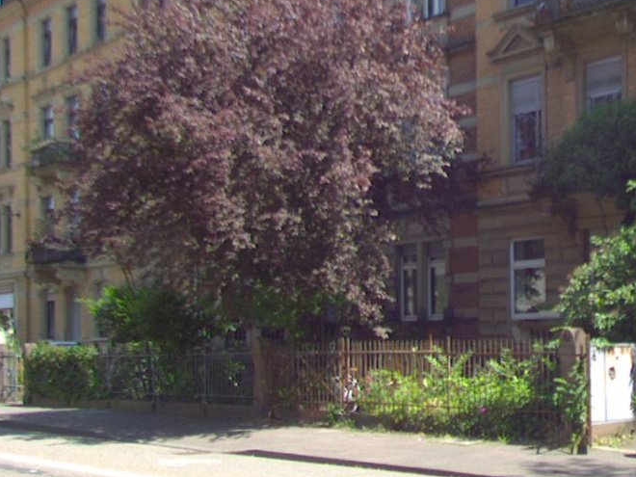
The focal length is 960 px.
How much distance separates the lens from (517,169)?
21.5 m

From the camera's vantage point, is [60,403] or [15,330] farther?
[15,330]

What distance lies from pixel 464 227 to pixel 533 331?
447cm

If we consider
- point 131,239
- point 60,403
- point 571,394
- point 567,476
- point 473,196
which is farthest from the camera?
point 60,403

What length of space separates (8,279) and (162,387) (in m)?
21.5

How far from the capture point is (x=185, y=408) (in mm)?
20817

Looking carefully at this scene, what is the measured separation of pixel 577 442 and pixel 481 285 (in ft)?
33.2

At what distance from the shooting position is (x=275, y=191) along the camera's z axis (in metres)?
16.5

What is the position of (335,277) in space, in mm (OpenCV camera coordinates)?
(345, 661, 17153)

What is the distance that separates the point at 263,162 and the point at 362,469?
6.54 metres

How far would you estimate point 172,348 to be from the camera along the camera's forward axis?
20986 millimetres

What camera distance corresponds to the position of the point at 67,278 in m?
38.5

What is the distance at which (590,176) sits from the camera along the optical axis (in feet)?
58.0

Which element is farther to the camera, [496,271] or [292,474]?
[496,271]

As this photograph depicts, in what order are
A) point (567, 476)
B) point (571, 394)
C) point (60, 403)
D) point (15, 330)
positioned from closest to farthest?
1. point (567, 476)
2. point (571, 394)
3. point (60, 403)
4. point (15, 330)

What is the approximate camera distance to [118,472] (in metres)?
12.3

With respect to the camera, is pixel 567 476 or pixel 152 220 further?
pixel 152 220

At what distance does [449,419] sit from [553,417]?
1.96 metres

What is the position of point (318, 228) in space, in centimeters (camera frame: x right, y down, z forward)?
(5, -16, 1743)

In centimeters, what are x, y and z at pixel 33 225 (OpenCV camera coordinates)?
(-1081, -39, 4067)

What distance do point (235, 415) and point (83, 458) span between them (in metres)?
4.97

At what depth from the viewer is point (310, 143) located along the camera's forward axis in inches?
677

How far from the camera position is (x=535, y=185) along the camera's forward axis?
2001 centimetres
